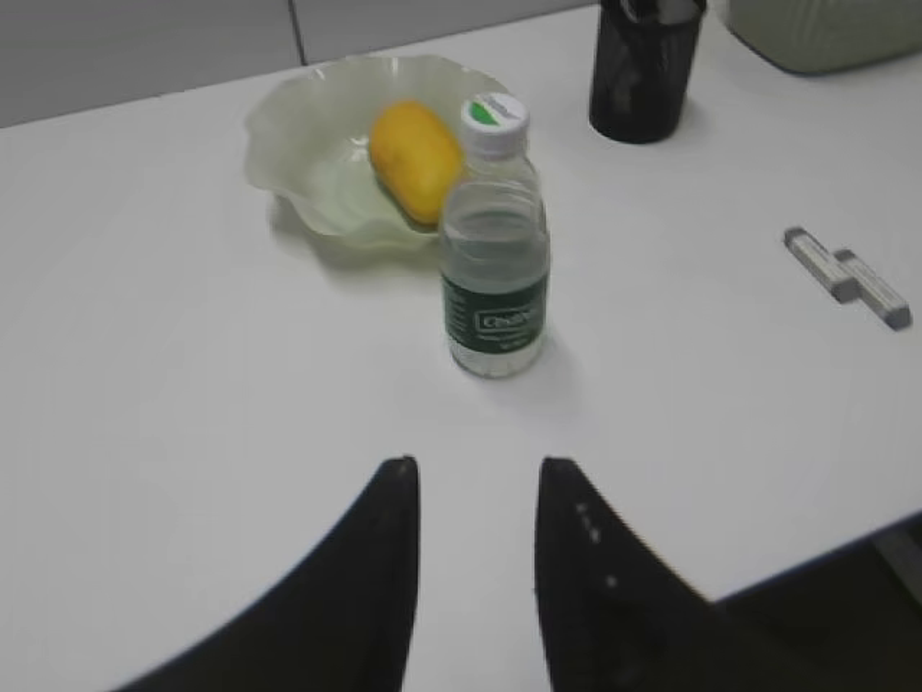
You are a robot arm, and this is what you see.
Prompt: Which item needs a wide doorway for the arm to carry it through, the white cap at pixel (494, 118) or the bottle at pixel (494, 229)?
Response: the bottle

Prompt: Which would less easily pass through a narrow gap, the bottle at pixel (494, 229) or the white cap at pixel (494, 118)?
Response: the bottle

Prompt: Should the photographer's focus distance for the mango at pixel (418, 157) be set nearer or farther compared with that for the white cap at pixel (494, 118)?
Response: farther

